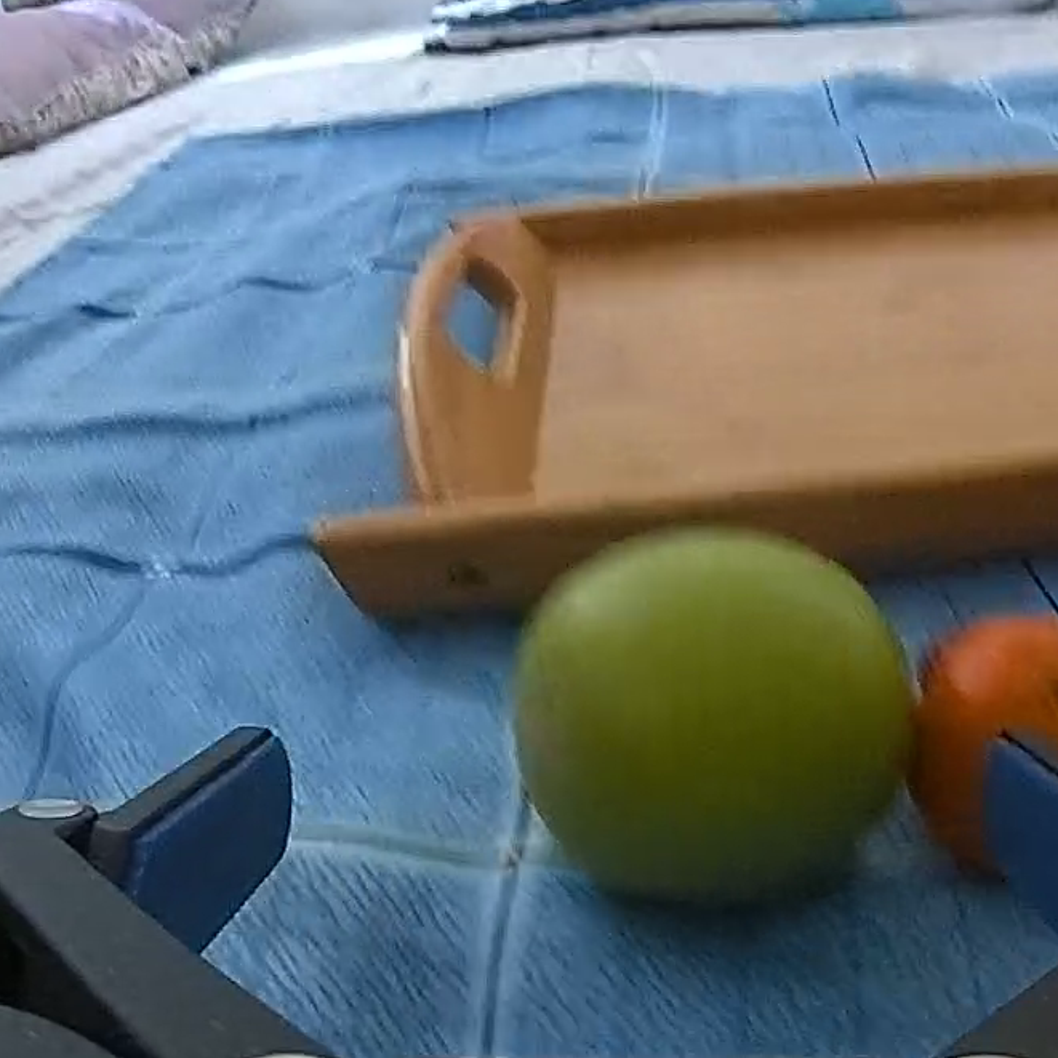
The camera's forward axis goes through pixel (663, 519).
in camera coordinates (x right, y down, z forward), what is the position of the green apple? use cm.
0.9, 3.6, 16.1

